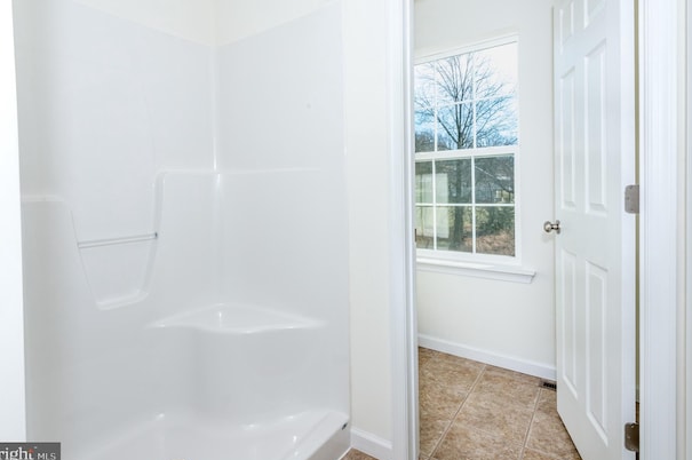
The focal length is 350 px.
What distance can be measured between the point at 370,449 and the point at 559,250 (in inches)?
49.1

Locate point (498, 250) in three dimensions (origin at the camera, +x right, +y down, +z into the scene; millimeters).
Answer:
(1030, 134, 2400)

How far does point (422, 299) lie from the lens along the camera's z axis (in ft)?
8.55

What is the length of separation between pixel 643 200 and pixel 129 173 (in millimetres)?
1901

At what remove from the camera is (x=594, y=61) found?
49.2 inches

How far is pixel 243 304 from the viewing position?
1911 mm

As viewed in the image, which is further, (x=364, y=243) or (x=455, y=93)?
(x=455, y=93)

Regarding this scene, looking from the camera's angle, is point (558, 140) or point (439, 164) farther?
point (439, 164)

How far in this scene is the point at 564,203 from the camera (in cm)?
162

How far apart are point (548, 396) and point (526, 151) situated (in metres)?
1.41

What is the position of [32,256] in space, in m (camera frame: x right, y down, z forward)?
(-1.12, 0.09, 1.27)

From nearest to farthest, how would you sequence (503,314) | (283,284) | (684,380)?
(684,380), (283,284), (503,314)

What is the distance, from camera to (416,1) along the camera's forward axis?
250 cm

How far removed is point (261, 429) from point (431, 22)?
106 inches

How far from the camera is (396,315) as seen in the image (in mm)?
1408

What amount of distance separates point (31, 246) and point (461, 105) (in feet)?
8.12

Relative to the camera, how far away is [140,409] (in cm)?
156

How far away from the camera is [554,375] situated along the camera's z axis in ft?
6.91

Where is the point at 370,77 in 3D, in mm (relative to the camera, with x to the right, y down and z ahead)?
(97, -616, 1421)

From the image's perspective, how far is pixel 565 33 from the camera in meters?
1.55

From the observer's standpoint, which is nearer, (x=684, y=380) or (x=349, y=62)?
(x=684, y=380)

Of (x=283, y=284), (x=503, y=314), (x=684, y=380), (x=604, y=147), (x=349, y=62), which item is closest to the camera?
(x=684, y=380)

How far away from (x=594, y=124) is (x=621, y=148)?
0.81 feet
